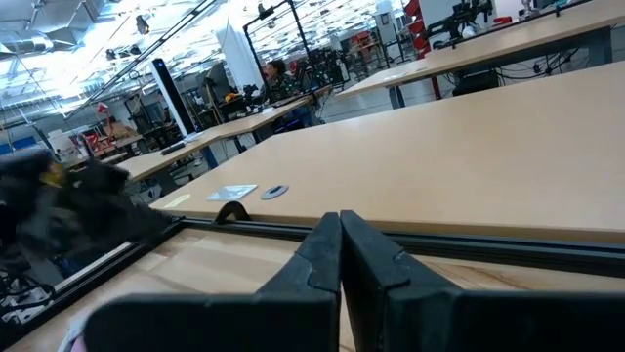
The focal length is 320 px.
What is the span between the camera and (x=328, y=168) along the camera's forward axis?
0.82 metres

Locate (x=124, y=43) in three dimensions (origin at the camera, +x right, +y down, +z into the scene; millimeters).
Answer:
(-3046, -2125, 5102)

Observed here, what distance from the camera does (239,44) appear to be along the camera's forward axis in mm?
4935

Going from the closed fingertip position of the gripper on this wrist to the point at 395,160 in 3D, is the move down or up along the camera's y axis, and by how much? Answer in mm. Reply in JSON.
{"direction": "up", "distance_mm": 50}

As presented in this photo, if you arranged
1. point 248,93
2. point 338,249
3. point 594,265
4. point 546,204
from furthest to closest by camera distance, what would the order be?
1. point 248,93
2. point 546,204
3. point 594,265
4. point 338,249

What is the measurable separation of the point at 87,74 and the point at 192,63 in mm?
1607

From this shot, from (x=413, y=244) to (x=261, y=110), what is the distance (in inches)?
128.94

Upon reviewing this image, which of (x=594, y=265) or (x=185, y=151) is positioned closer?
(x=594, y=265)

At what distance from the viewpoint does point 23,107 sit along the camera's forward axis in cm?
448.1

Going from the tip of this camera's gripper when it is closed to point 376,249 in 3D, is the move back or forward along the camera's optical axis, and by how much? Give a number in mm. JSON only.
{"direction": "back", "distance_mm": 33}

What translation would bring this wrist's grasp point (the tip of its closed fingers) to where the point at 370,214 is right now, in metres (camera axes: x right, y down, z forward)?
(0.083, 0.045, 0.406)

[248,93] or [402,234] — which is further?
[248,93]

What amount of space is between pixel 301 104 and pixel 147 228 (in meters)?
2.67

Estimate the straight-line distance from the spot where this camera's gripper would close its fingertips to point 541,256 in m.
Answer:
0.29

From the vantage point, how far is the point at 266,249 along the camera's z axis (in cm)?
51.8

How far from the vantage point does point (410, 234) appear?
395 millimetres

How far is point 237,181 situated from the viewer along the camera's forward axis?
1024mm

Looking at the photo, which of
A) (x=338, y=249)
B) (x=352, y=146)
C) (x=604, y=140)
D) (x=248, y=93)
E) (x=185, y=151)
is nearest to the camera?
(x=338, y=249)

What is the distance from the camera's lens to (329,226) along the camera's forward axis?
9.1 centimetres

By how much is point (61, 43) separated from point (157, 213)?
5.93m

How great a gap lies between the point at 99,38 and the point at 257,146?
5047 millimetres

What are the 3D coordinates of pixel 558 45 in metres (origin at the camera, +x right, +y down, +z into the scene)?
(1.287, -0.679, 1.654)

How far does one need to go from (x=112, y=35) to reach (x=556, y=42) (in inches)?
227.52

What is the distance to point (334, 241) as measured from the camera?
0.08 meters

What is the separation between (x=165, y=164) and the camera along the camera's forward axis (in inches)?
80.76

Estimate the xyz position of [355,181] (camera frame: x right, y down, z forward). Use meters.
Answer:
(0.091, 0.013, 0.670)

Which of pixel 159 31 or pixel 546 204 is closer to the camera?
pixel 546 204
